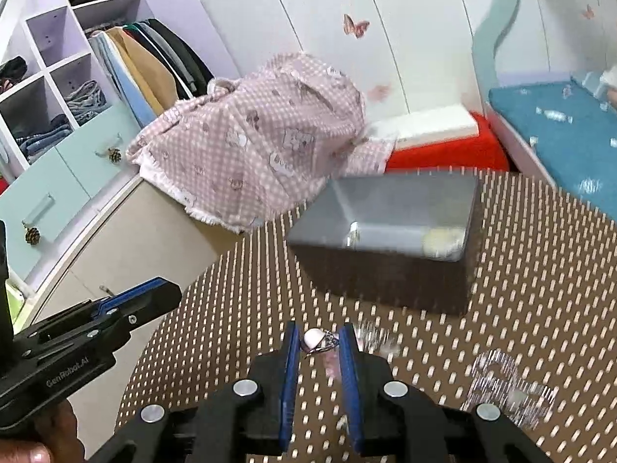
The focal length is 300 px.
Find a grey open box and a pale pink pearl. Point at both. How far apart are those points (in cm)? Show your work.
Grey open box: pixel (396, 230), depth ≈ 30.0 cm
Pale pink pearl: pixel (315, 340), depth ≈ 12.4 cm
Difference across the image ≈ 10.1 cm
Depth difference = 30.0 − 12.4 = 17.6 cm
Distance = √(difference across the image² + depth difference²) = √(10.1² + 17.6²) = 20.3 cm
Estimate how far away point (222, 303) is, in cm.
33.2
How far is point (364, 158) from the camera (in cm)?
119.9
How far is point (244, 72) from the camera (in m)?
1.304
